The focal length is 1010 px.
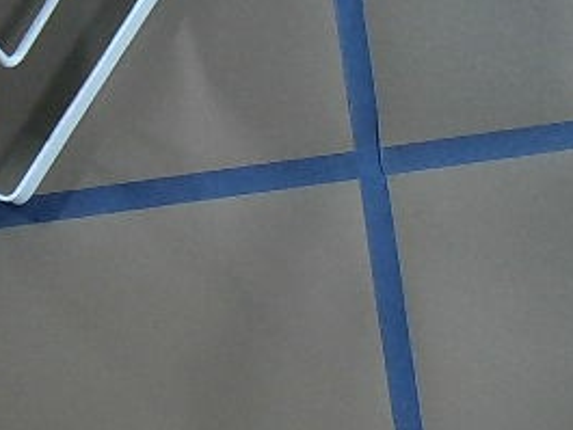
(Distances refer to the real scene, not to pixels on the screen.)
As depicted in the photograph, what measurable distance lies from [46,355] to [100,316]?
23 millimetres

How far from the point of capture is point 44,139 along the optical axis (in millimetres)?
356

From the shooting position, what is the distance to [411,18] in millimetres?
361

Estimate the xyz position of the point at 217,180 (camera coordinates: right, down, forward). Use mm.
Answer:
(-24, -12, 356)

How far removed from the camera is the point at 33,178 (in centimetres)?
35.4

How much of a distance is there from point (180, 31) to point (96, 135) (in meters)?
0.047

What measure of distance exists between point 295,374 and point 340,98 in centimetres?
9.9

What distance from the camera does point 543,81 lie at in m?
0.358

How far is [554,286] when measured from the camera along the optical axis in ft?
1.152

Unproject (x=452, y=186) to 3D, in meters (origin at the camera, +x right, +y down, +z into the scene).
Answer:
(0.059, -0.010, 0.355)

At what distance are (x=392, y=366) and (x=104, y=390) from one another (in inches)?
3.97

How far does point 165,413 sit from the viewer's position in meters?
0.348

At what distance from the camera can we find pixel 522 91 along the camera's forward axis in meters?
0.358

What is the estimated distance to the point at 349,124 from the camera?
1.172 feet

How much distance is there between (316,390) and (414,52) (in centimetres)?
12.4

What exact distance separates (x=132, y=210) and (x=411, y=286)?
3.99 inches

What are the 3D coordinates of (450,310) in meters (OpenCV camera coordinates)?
(0.058, 0.033, 0.351)

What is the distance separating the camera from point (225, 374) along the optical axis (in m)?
0.349
